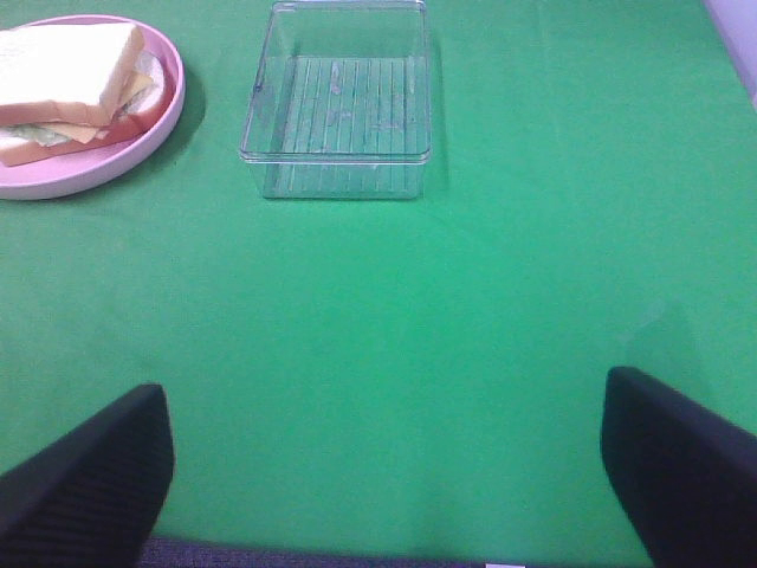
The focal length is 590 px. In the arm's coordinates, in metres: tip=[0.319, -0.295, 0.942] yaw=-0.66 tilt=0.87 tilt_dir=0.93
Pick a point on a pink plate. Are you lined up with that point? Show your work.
Pink plate: at (66, 174)
Spot straight below the gripper: (376, 523)
Error right in the image ≈ -0.220 m
Error up in the image ≈ 0.229 m
Image right, in the arm's axes = (cos(yaw), sin(yaw)) = (cos(-0.66), sin(-0.66)) = (0.790, -0.613)
Image up, in the arm's axes = (-sin(yaw), cos(yaw)) = (0.613, 0.790)
Move = error right × image right + error up × image up = -0.220 × (0.790, -0.613) + 0.229 × (0.613, 0.790) = (-0.033, 0.316) m
Goal = tip + move = (0.319, -0.295) + (-0.033, 0.316) = (0.286, 0.021) m
Length of the move = √((-0.033)² + 0.316²) = 0.318 m
Lined up (within 0.02 m)? 0.318 ≥ 0.02, so no
